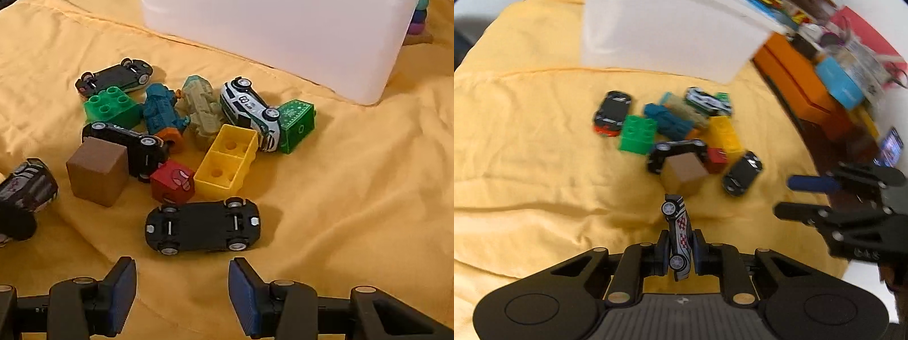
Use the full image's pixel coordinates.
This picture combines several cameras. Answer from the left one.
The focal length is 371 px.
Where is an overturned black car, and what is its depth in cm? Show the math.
Pixel: (202, 226)
Edges: (144, 230), (260, 222)
Apparent size = sqrt((260 - 144)**2 + (230 - 222)**2) = 116 px
Real size ~ 6.0 cm
Distance from the camera = focal length * real size / apparent size = 371 * 6.0 / 116 = 19.2 cm
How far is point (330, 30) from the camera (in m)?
0.214
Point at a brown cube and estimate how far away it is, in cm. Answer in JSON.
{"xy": [97, 170], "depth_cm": 20.6}
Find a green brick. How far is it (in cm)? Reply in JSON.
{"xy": [112, 107], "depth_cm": 24.6}
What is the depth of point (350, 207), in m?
0.196
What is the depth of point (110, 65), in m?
0.296
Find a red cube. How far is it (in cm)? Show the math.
Pixel: (172, 182)
Edges: (150, 182), (194, 182)
Apparent size = 194 - 150 = 44 px
Real size ~ 2.5 cm
Distance from the camera = focal length * real size / apparent size = 371 * 2.5 / 44 = 21.1 cm
